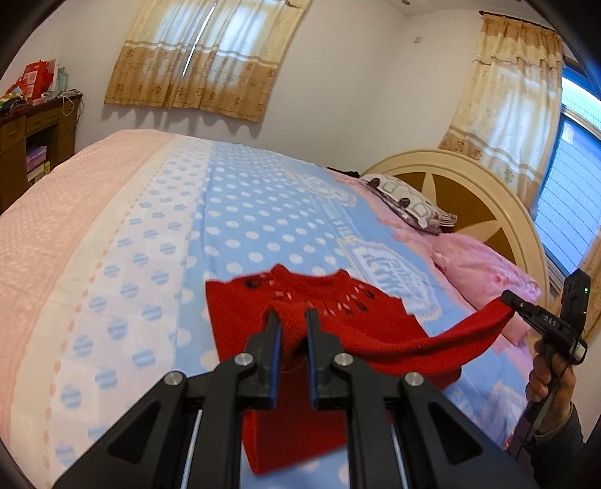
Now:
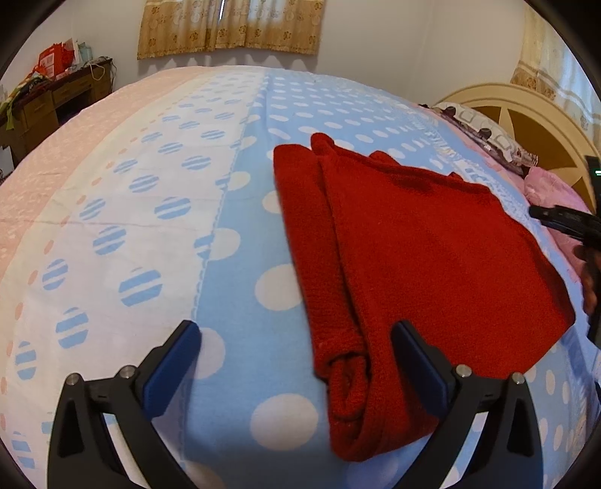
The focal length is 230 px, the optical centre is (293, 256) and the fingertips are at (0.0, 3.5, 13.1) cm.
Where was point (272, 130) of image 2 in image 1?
[207, 249]
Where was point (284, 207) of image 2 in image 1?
[212, 319]
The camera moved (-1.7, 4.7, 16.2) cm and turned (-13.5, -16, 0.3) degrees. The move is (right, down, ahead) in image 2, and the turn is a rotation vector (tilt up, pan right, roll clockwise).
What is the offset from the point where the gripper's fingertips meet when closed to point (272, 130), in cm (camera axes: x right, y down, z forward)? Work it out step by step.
Match in image 1: (207, 249)
Lens distortion: too large to triangulate
Depth ≈ 27.1 cm
Right of the camera ≈ -2.7 cm
Down from the camera ≈ -16.7 cm
From the fingertips = (right, down, depth) - fingertips = (-2.7, -16.7, 27.1) - (0.0, 3.5, 13.1) = (-2.7, -20.2, 14.0) cm
Is that point where the fingertips would close? no
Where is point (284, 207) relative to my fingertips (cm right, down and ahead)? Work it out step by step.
Match in image 1: (212, 319)
Lens distortion: too large to triangulate
Depth ≈ 14.9 cm
Right of the camera = (x - centre x) * depth / focal length = (284 - 293) * 14.9 / 230 = -0.6 cm
Down from the camera = (y - centre y) * depth / focal length = (207 - 256) * 14.9 / 230 = -3.2 cm
From the fingertips = (right, down, depth) - fingertips = (-0.6, -3.2, 14.9) - (0.0, 3.5, 13.1) = (-0.6, -6.7, 1.8) cm
Is that point where the fingertips would close? no
